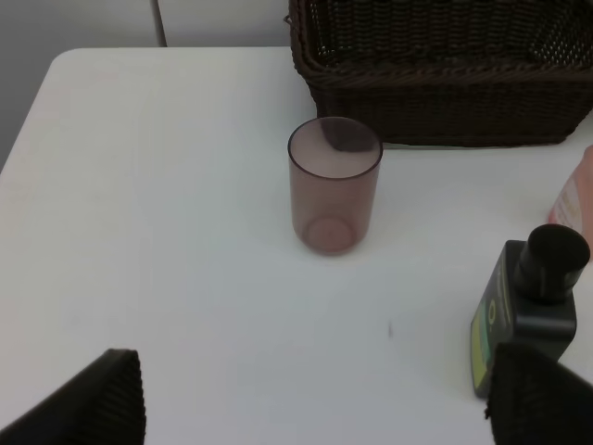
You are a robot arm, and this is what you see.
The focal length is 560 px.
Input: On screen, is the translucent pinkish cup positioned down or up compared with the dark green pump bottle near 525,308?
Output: up
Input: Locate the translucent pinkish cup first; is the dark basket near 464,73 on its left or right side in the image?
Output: right
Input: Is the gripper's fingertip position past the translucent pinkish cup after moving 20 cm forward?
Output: No
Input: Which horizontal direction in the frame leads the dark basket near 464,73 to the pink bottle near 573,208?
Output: right
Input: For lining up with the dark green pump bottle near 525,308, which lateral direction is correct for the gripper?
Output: right
